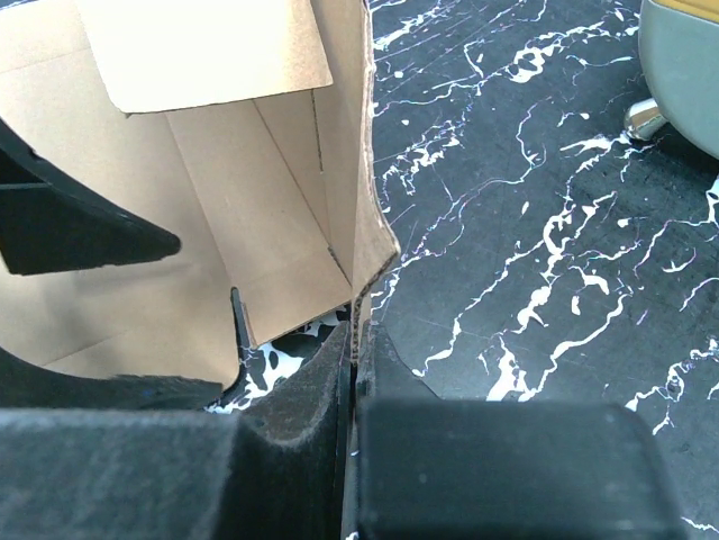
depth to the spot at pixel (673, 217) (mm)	288
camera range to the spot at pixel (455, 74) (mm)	357
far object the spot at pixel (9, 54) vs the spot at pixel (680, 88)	spot at pixel (9, 54)
